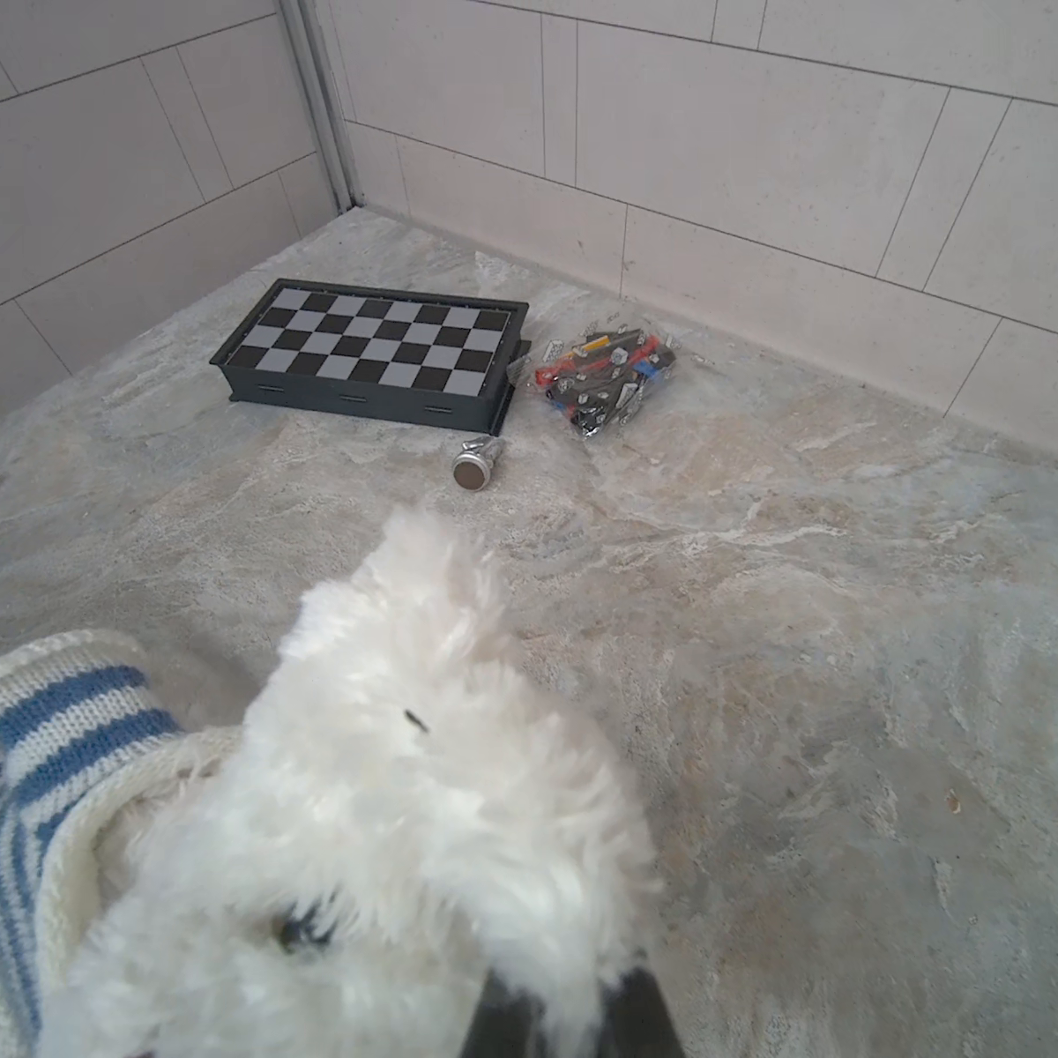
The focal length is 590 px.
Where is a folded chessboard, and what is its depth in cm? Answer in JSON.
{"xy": [373, 353], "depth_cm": 50.3}
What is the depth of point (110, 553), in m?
0.438
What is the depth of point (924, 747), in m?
0.343
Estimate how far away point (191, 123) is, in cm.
61.7
